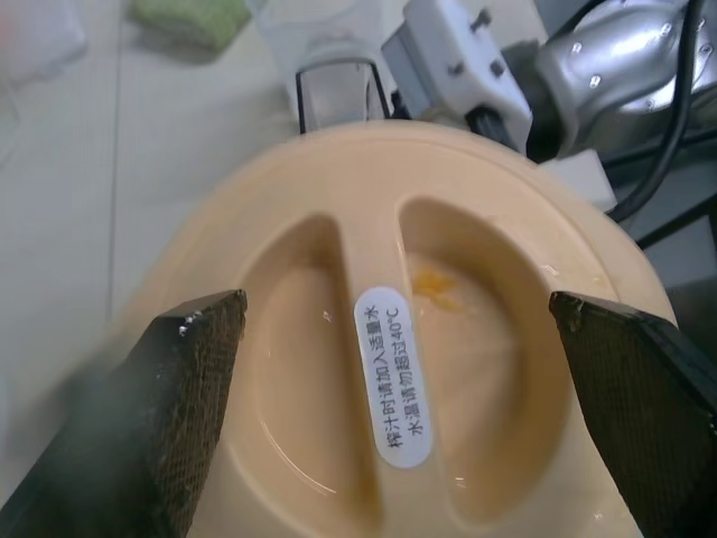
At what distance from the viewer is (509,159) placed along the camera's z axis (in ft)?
0.401

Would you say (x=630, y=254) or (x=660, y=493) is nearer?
(x=660, y=493)

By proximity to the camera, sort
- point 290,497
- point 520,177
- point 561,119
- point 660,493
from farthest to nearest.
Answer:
point 561,119
point 520,177
point 290,497
point 660,493

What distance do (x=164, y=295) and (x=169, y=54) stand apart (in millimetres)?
408

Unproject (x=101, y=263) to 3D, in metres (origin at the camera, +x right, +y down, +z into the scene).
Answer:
(-0.208, -0.006, 0.355)

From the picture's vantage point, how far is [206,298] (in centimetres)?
9.8

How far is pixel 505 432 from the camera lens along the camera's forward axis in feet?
0.338

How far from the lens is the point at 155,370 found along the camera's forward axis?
6.3cm

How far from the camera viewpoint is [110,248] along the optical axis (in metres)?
0.359

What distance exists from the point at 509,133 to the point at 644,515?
0.134m

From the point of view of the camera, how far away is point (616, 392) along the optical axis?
0.249ft

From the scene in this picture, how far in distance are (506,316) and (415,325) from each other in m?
0.030

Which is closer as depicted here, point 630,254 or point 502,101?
point 630,254

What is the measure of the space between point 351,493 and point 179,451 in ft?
0.149

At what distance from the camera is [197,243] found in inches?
4.36

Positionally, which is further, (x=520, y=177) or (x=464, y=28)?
(x=464, y=28)

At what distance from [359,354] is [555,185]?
0.070 metres

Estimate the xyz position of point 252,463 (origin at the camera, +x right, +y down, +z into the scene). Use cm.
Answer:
(-2.2, 4.0, 9.2)

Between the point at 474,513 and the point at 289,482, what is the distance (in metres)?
0.039

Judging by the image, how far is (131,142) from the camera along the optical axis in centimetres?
39.3

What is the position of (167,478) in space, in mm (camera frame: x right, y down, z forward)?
(-26, 28, 60)

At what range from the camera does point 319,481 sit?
0.322ft

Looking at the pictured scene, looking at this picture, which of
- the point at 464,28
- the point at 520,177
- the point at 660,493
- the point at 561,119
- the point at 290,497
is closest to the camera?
the point at 660,493
